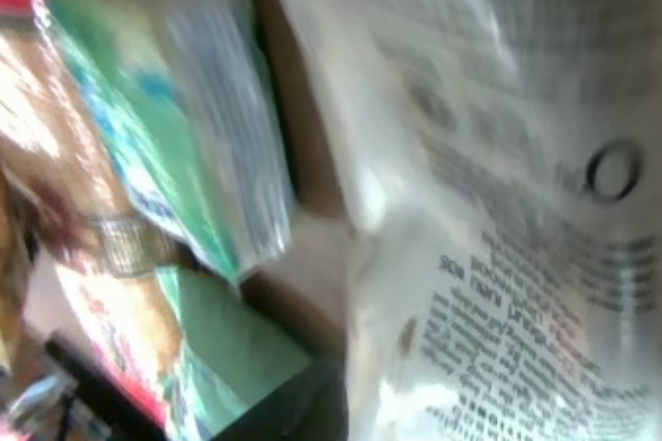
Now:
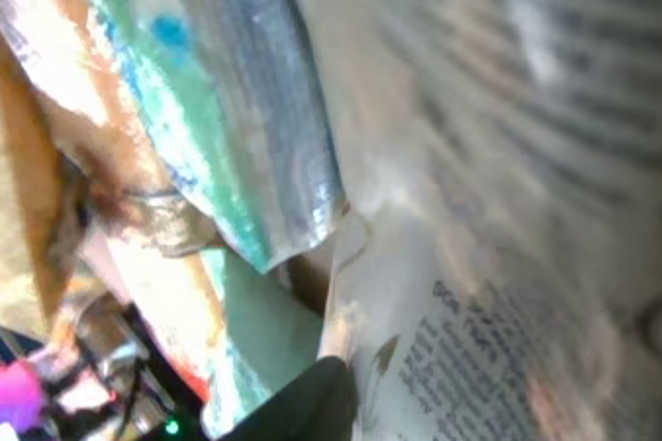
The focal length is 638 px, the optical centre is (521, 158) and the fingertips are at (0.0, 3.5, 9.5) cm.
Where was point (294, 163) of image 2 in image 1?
[257, 184]
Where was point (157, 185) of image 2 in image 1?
[114, 209]
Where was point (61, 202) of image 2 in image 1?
[13, 234]
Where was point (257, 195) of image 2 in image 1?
[225, 212]
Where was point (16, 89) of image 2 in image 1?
out of view
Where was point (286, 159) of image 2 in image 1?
[250, 181]
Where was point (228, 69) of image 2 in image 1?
[200, 110]
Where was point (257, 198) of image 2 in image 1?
[225, 216]
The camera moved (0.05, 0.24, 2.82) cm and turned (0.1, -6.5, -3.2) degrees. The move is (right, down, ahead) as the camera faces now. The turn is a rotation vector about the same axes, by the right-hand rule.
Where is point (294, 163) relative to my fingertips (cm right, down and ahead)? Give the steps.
Same point in image 1: (257, 184)
Lens distortion: small
Without the rotation = (257, 184) rotated by (-0.1, 6.5, 3.2) degrees = (337, 172)
Parallax in x = 337 − 294 = 43 px
Pixels from centre = 337 − 521 = -184 px
Depth = (focal length × move right − pixels from centre × move ahead) / parallax = (638 × 0.05 − (-184) × 2.82) / 43 = (31.9 − (-518.88)) / 43 = 550.78 / 43 = 12.8 cm
Right of the camera = (x − centre x) × depth / focal length = (294 − 521) × 12.8 / 638 = -4.6 cm
Down from the camera = (y − centre y) × depth / focal length = (163 − 158) × 12.8 / 638 = 0.1 cm
Offset = (right, down, depth) − fingertips = (-4.6, 0.1, 12.8) − (0.0, 3.5, 9.5) = (-4.6, -3.4, 3.3) cm
Between the fingers? no
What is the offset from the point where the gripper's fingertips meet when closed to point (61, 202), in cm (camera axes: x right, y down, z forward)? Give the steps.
Same point in image 1: (13, 234)
Lens distortion: small
Without the rotation = (13, 234) rotated by (-0.1, 6.5, 3.2) degrees = (119, 205)
Parallax in x = 119 − 61 = 58 px
Pixels from centre = 119 − 521 = -402 px
Depth = (focal length × move right − pixels from centre × move ahead) / parallax = (638 × 0.05 − (-402) × 2.82) / 58 = (31.9 − (-1133.64)) / 58 = 1165.54 / 58 = 20.1 cm
Right of the camera ≈ -14.7 cm
Down from the camera ≈ 1.4 cm
Offset = (right, down, depth) − fingertips = (-14.7, 1.4, 20.1) − (0.0, 3.5, 9.5) = (-14.7, -2.1, 10.6) cm
Between the fingers? no
